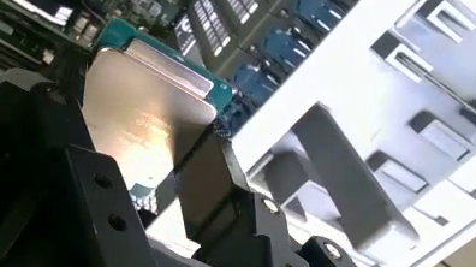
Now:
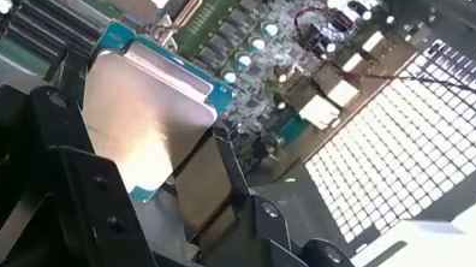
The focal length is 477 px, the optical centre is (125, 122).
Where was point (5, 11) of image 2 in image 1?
out of view
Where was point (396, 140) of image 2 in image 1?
hidden
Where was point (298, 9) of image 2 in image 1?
hidden
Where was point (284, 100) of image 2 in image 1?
hidden
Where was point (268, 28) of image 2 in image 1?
hidden
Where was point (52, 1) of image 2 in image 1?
out of view
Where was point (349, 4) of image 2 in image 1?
hidden
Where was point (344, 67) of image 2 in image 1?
hidden
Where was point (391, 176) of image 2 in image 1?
hidden
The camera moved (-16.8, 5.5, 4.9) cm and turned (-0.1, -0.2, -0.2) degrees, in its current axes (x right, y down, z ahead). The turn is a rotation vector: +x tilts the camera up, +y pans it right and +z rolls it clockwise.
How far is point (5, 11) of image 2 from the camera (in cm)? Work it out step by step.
Same point in image 1: out of view, so can't triangulate
Estimated depth ~ 29.0 cm
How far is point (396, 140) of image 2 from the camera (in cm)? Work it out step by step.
Same point in image 1: hidden, so can't triangulate
Estimated depth ~ 26.9 cm
